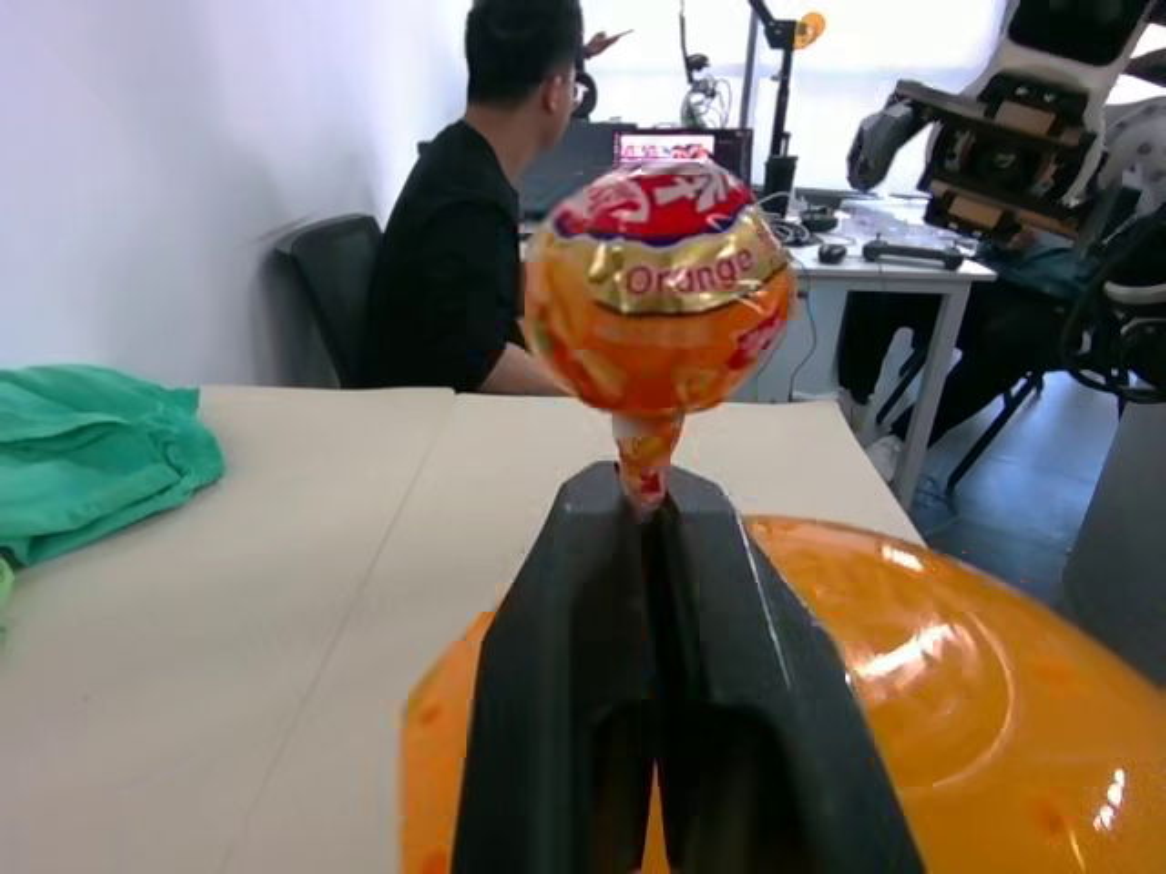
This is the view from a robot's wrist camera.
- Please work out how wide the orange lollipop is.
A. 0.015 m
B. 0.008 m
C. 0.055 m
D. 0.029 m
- D
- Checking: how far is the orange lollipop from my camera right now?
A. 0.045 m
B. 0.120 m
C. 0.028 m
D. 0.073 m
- D
